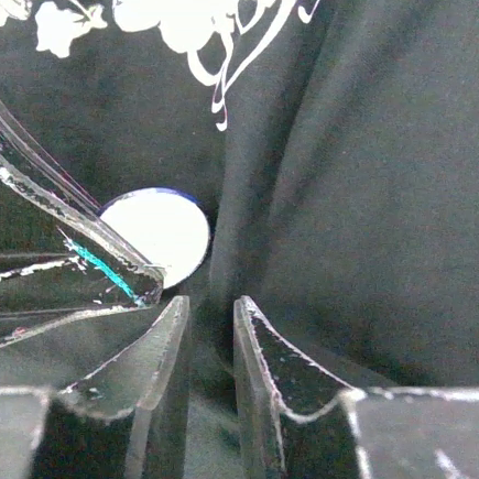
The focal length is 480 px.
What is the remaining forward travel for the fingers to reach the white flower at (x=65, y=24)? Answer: approx. 10.0 cm
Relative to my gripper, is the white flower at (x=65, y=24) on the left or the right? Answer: left
